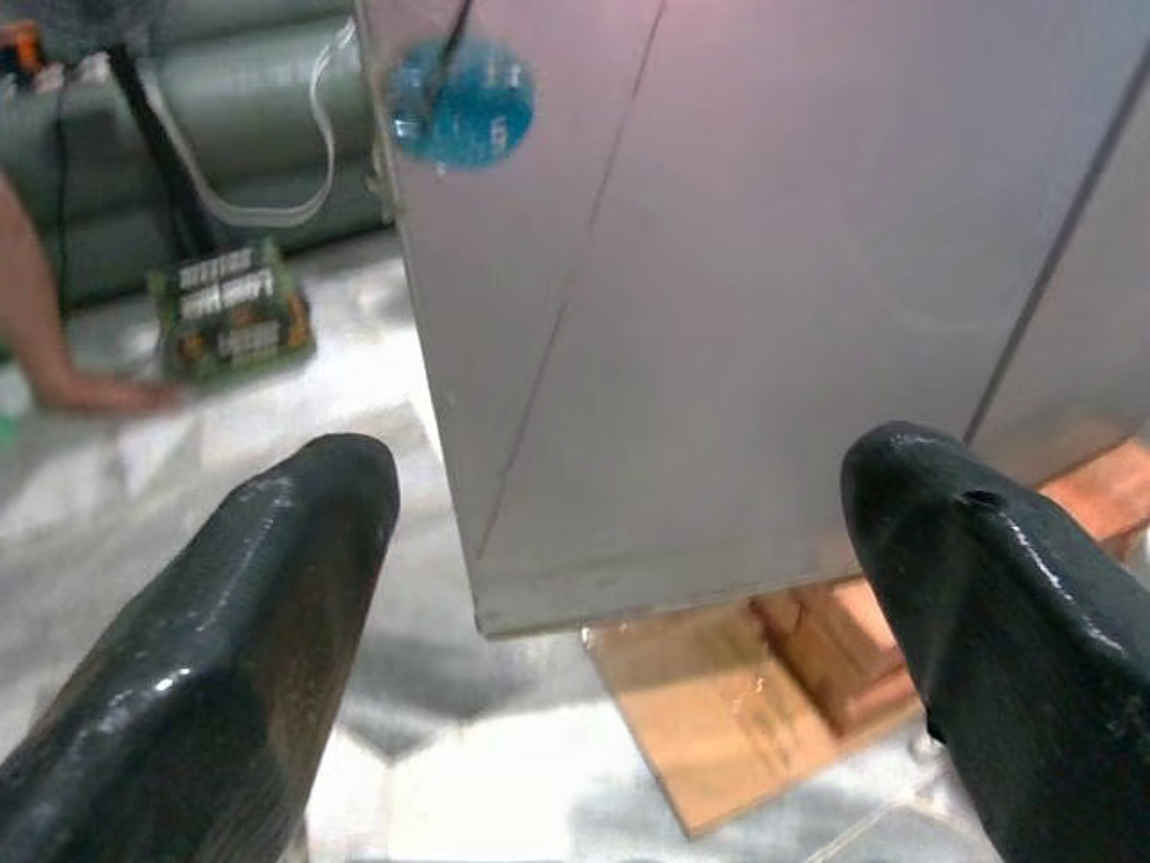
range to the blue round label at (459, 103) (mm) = 321
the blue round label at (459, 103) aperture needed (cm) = 6.4
